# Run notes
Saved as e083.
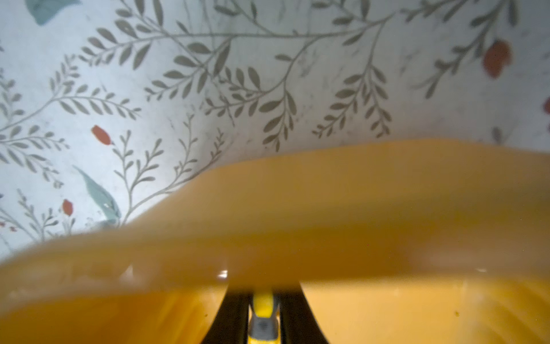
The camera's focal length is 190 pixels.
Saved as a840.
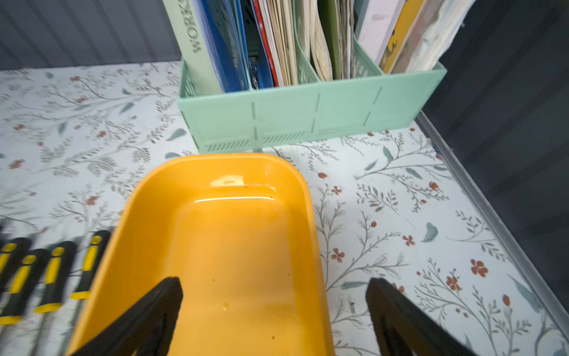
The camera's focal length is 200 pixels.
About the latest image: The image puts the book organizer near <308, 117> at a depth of twenty-seven centimetres.
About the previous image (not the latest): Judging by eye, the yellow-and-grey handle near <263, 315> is six centimetres from the camera.
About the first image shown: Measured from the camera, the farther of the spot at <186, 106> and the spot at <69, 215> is the spot at <69, 215>.
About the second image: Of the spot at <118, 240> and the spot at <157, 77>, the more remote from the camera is the spot at <157, 77>.
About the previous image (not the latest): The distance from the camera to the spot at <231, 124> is eight centimetres.
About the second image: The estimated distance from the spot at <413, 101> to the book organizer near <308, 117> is fifteen centimetres.
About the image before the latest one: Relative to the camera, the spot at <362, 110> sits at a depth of seven centimetres.
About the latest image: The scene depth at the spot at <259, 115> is twenty-five centimetres.
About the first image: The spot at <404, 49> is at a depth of seven centimetres.
